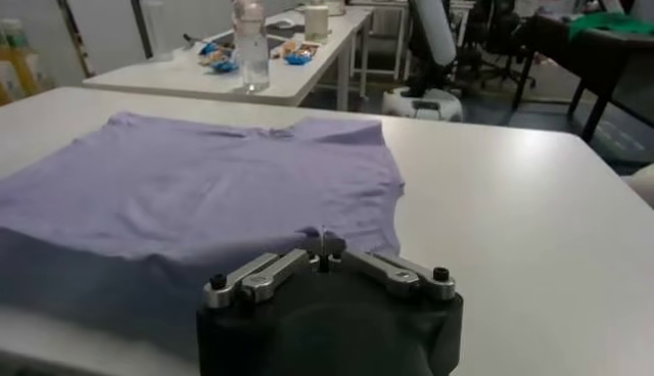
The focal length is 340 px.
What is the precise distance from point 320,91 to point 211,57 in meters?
2.35

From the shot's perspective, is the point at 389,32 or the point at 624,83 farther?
the point at 389,32

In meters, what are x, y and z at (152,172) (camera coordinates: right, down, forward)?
(-0.269, -0.030, 0.510)

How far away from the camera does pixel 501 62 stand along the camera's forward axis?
3638mm

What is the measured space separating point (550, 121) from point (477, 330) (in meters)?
3.10

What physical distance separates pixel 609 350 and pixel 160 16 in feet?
4.13

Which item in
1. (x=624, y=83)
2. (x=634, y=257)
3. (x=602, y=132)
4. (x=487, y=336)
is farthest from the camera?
(x=602, y=132)

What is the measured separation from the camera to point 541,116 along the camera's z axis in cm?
285.6

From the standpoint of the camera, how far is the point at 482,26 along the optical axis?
330.1 centimetres

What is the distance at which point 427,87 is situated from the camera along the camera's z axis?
239.1 centimetres

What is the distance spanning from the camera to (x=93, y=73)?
0.94 meters

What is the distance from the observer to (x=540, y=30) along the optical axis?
7.967 feet

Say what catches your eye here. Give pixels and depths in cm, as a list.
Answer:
- fabric (204, 193): 46.6 cm

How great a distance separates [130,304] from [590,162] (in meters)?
0.69

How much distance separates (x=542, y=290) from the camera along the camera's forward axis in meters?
0.34

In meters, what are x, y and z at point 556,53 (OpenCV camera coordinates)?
(1.508, -0.922, 2.241)

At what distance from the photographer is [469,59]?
131.57 inches

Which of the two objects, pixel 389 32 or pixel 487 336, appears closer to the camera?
pixel 487 336
